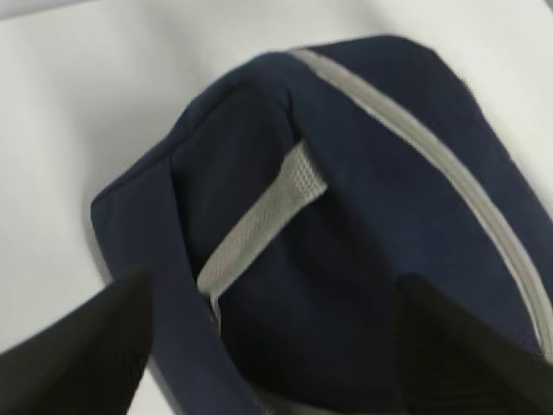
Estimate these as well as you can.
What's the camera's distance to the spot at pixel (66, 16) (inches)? 14.6 inches
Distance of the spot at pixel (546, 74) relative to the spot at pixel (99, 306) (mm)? 671 millimeters
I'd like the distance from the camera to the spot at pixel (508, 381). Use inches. 2.9 inches
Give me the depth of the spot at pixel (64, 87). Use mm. 353 millimeters
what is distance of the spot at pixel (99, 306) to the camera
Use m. 0.094 meters
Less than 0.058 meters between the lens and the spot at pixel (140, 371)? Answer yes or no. no
